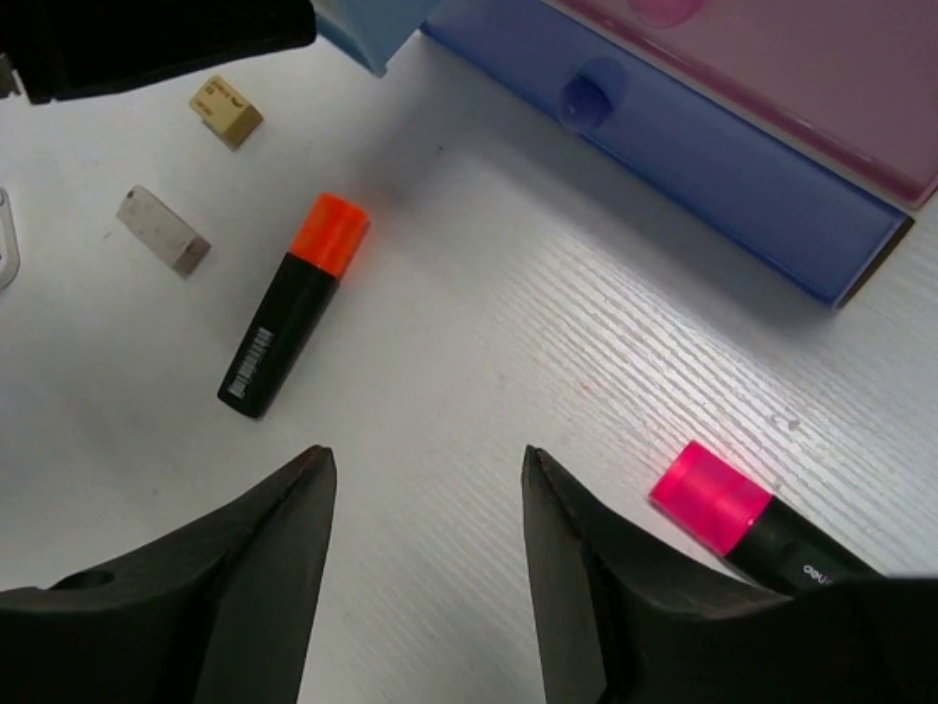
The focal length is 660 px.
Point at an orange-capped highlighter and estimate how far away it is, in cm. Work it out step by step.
Pixel: (310, 272)
Endpoints: (239, 409), (347, 202)
Apparent span = √((347 - 239)² + (409 - 202)²) = 233 px
True span ≈ 10.4 cm
Depth = focal length · true span / apparent span = 660 · 10.4 / 233 = 29.5 cm
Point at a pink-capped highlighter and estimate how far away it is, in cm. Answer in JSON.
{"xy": [703, 494], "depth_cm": 22.3}
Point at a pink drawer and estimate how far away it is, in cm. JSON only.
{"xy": [871, 68], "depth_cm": 13.8}
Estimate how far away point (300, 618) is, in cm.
11.9
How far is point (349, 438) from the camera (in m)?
0.284
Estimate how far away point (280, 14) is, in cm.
19.3
